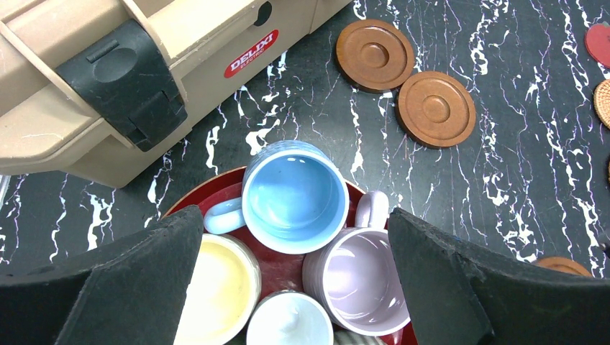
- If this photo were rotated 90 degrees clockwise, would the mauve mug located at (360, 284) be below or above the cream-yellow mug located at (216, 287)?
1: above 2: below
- 2
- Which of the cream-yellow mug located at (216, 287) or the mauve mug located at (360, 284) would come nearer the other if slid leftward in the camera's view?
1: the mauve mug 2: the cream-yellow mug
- 1
